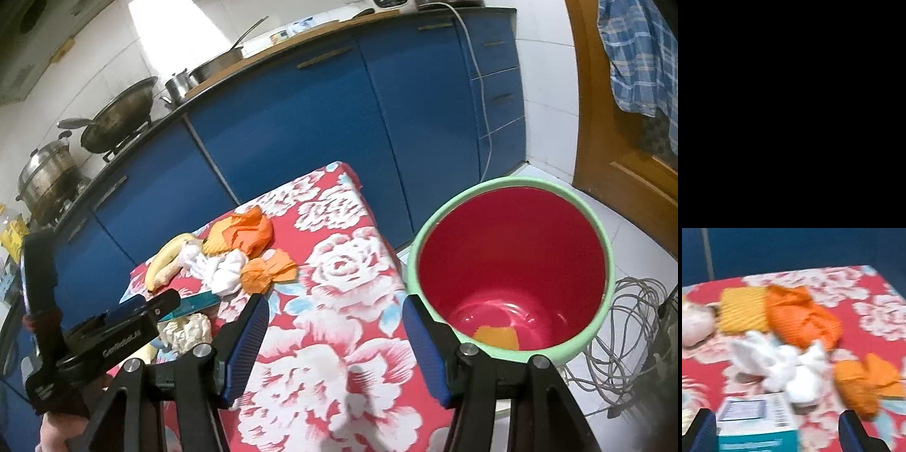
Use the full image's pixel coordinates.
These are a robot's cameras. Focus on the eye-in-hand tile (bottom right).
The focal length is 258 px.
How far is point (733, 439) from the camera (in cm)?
12.2
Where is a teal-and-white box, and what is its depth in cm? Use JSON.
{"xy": [758, 431], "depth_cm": 12.5}
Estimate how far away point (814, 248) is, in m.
0.58
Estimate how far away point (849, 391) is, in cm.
20.4
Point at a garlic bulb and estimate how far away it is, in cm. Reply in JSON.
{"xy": [694, 322], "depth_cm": 25.9}
